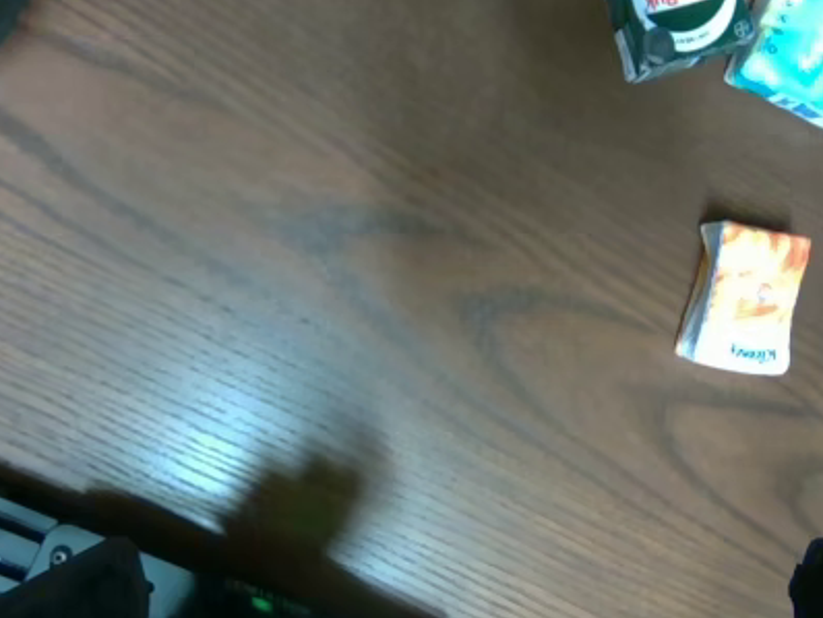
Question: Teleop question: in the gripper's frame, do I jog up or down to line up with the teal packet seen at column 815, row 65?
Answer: up

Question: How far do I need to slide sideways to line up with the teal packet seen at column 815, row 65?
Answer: right: 7.0 inches

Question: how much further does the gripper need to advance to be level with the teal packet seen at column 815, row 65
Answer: approx. 11.6 inches

